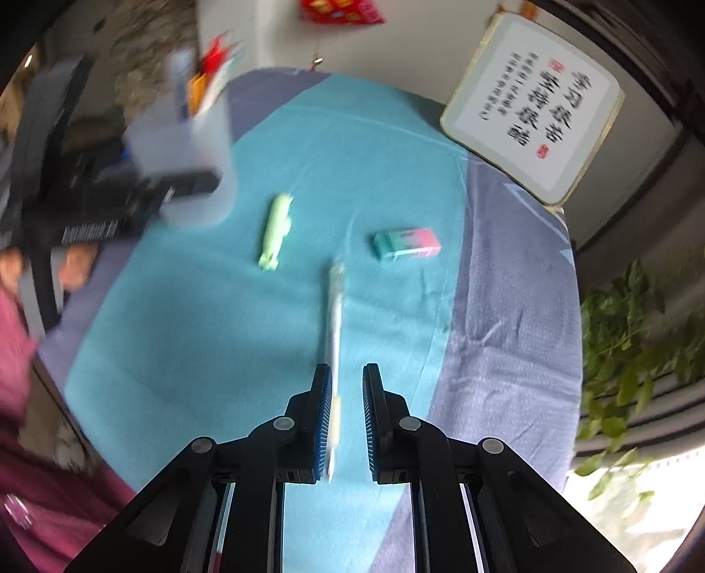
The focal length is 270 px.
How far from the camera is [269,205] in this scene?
208 mm

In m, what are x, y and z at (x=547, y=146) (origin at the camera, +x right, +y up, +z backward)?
(0.244, 0.191, -0.229)

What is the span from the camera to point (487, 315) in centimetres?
18.7

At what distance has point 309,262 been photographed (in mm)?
188

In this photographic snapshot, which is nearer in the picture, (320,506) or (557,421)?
(320,506)

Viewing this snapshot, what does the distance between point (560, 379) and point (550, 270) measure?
112mm

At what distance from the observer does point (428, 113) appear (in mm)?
326

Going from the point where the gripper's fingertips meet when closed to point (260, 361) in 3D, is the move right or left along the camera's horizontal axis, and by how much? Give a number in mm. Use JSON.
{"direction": "left", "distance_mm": 55}

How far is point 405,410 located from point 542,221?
0.296 metres

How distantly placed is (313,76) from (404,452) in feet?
1.775

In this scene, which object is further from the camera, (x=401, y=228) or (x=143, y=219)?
(x=401, y=228)

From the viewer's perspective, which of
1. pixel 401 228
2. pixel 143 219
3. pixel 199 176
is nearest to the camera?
pixel 143 219

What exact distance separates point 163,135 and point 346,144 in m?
0.195

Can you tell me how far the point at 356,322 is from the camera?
6.78 inches

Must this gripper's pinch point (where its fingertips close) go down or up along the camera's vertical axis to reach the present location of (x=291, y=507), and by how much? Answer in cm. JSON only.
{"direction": "down", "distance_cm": 8.0}

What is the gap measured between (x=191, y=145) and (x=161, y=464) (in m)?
0.196

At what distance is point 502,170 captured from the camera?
0.279 m

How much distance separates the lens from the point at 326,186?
0.737 ft

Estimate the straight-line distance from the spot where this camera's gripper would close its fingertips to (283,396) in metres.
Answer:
0.047

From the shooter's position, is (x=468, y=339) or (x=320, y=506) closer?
(x=320, y=506)

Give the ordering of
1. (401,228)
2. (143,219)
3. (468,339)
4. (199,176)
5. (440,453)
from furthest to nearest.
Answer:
1. (401,228)
2. (468,339)
3. (199,176)
4. (143,219)
5. (440,453)

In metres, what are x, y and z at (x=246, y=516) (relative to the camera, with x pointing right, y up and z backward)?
(-0.023, -0.047, -0.042)

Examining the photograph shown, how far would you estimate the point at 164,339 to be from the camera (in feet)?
0.491

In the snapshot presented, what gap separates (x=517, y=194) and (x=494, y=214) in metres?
0.072

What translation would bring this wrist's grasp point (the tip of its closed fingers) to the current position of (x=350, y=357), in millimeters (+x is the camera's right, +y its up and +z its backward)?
(-1, 3, -33)

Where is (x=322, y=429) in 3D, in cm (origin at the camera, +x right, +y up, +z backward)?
(-0.9, -4.1, -8.0)

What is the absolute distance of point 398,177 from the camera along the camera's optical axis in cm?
24.2
